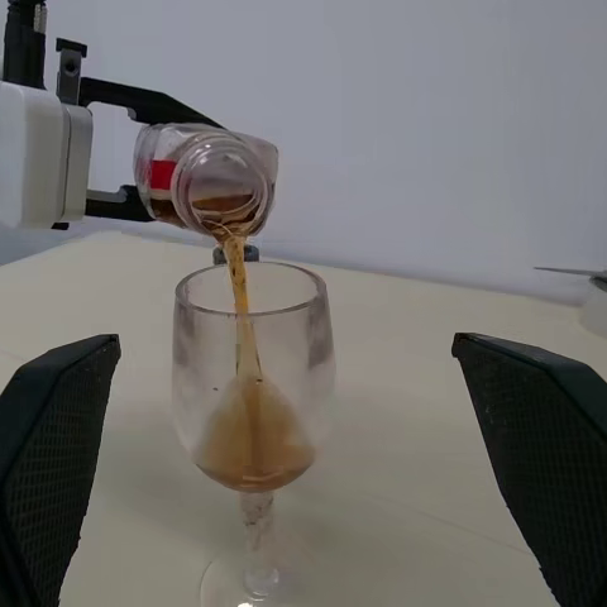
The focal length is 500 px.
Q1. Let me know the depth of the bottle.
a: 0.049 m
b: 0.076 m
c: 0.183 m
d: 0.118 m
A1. c

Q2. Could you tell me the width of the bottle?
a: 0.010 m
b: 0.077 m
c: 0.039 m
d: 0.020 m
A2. c

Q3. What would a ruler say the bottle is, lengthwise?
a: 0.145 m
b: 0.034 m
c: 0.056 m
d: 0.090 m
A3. c

